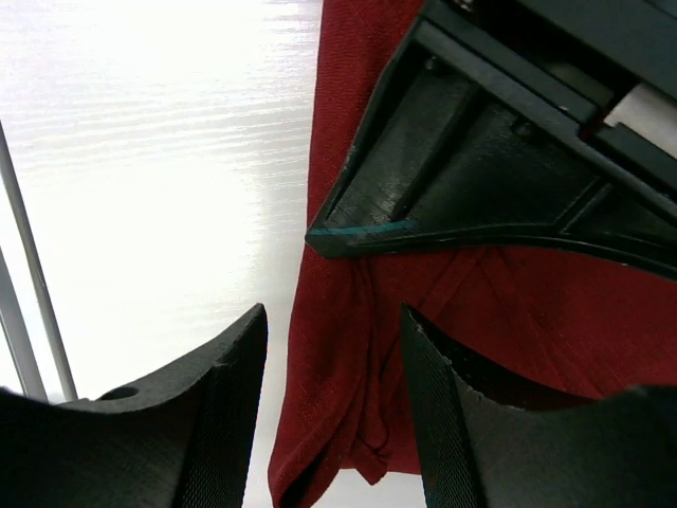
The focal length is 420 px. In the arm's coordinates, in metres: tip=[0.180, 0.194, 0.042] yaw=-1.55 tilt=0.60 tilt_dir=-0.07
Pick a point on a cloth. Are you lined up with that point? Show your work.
Cloth: at (584, 325)
Where the gripper would land if lowered vertically: (328, 290)
Error right in the picture ≈ 0.114 m
Error up in the picture ≈ -0.019 m
Picture right, in the arm's axes = (cos(yaw), sin(yaw)) = (cos(-1.55), sin(-1.55)) = (0.021, -1.000)
Picture up, in the arm's axes = (-sin(yaw), cos(yaw)) = (1.000, 0.021)
Move = error right × picture right + error up × picture up = 0.114 × (0.021, -1.000) + (-0.019) × (1.000, 0.021) = (-0.017, -0.114) m
Target = tip + move = (0.180, 0.194) + (-0.017, -0.114) = (0.163, 0.080) m
Distance to move = √((-0.017)² + (-0.114)²) = 0.115 m
Lined up (within 0.02 m)? 0.115 ≥ 0.02, so no
